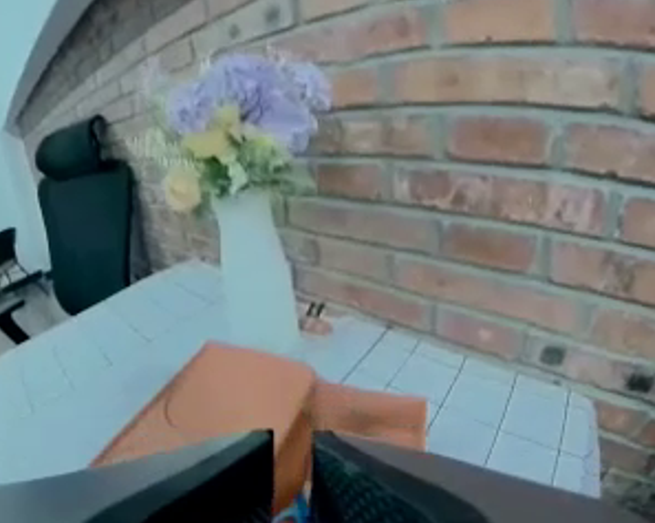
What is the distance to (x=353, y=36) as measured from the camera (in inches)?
13.60

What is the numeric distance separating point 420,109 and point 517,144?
4.22 inches

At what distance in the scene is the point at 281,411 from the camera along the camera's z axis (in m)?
0.280

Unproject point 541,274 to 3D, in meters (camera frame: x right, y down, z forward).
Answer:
(0.230, 0.013, 0.328)

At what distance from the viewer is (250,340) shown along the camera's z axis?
1.417 ft

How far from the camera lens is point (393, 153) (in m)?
0.379

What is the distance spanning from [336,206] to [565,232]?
0.922ft

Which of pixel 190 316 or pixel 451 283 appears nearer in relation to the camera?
pixel 451 283

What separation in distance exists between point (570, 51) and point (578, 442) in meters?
0.375

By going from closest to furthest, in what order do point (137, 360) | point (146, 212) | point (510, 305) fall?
point (510, 305) < point (137, 360) < point (146, 212)

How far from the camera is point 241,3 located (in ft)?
1.334

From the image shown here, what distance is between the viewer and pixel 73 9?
56.5cm

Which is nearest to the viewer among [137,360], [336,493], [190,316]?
[336,493]

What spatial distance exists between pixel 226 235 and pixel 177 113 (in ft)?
0.567

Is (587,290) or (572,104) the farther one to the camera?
(587,290)

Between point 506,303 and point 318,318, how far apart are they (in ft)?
0.891

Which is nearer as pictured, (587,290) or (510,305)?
(587,290)

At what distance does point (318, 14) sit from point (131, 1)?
0.528 meters

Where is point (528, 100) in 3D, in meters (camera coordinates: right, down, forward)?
(0.191, -0.151, 0.275)

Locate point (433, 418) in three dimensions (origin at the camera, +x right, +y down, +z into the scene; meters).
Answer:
(0.118, 0.170, 0.337)

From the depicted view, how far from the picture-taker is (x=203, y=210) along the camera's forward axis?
1.038 feet

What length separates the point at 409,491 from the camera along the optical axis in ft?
0.227

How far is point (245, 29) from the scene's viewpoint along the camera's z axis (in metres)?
0.423
